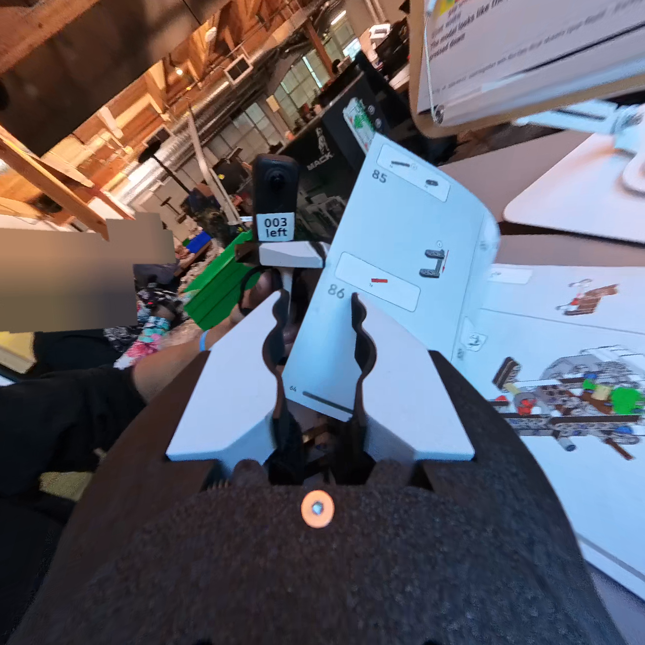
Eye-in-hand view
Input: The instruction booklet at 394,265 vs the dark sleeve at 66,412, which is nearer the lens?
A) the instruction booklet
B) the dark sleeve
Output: A
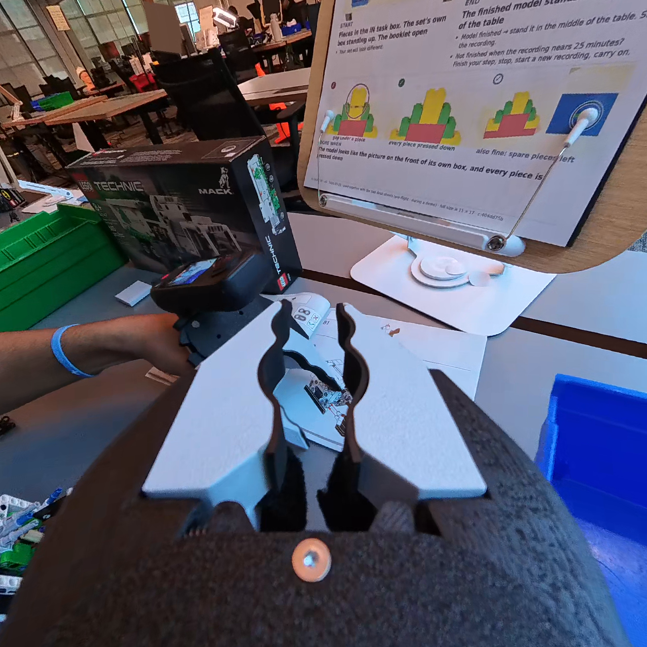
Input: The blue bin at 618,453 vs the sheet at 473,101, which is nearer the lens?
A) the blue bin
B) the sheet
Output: A
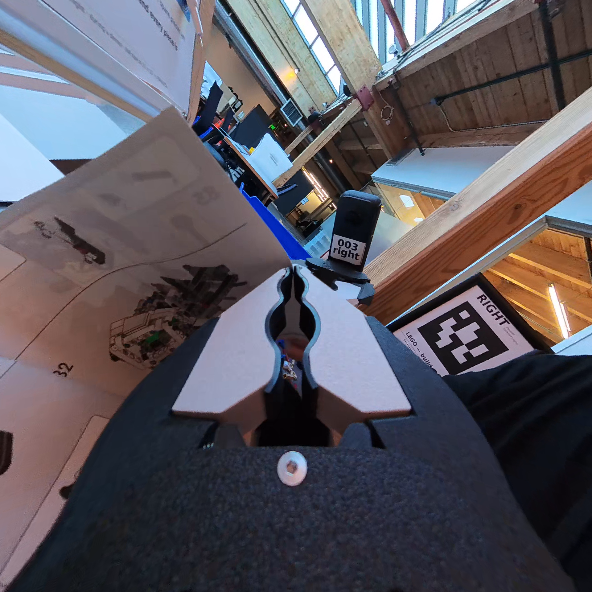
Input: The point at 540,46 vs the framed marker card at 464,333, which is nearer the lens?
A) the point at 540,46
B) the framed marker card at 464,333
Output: B
